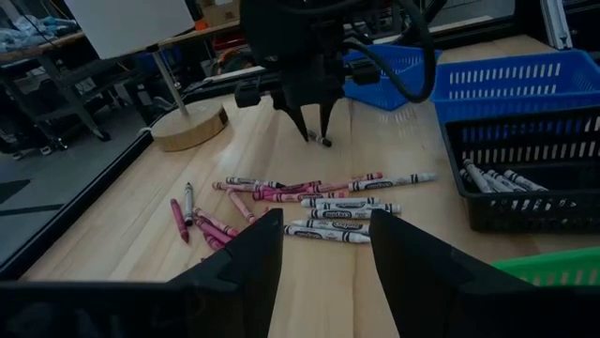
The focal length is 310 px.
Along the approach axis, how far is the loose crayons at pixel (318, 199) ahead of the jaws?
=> The loose crayons at pixel (318, 199): 19.9cm.
